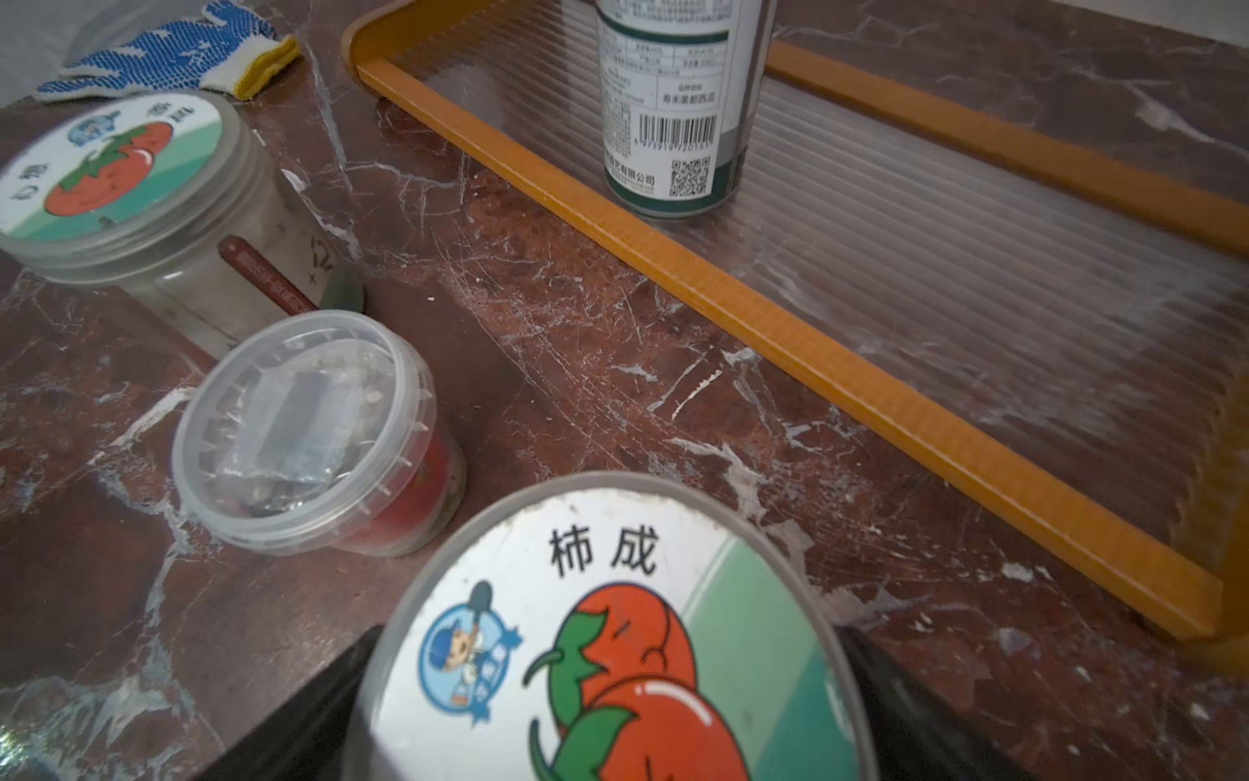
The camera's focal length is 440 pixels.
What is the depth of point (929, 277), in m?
0.212
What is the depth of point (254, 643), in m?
0.159
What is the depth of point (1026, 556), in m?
0.154
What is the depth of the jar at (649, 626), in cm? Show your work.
True size ≈ 7.8 cm
Edge pixels: (386, 626), (832, 626)
Size in pixels = 832 - 386 = 446 px
Distance = focal length * true size / size in pixels = 440 * 7.8 / 446 = 7.7 cm
